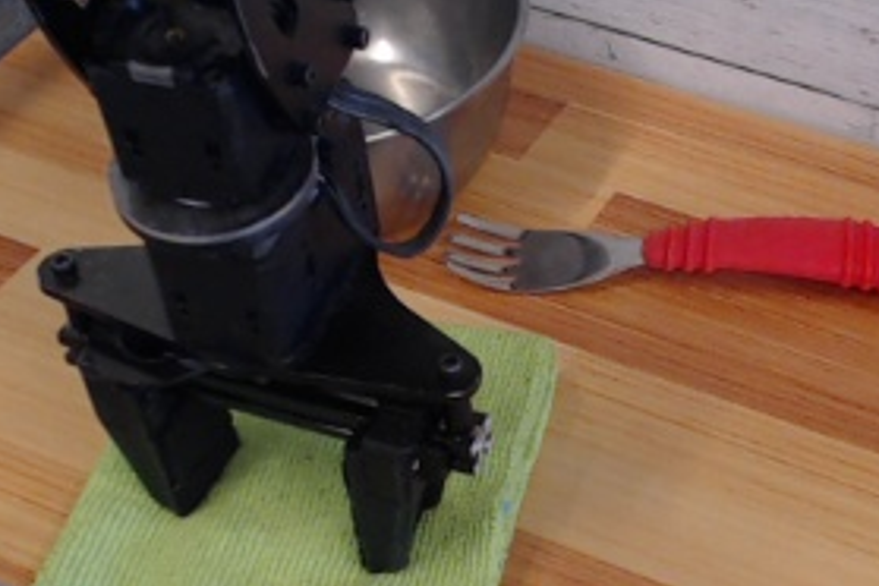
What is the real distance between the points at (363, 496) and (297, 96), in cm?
10.0
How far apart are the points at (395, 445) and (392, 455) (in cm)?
0.2
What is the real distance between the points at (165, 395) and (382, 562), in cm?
6.1
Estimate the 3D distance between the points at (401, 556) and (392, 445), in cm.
3.9
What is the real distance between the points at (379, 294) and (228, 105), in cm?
7.5
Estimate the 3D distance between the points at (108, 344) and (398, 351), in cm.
7.0
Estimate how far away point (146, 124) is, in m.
0.351
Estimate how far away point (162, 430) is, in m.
0.432
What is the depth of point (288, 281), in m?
0.384
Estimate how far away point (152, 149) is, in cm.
35.6
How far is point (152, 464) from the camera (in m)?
0.436
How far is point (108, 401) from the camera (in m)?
0.421
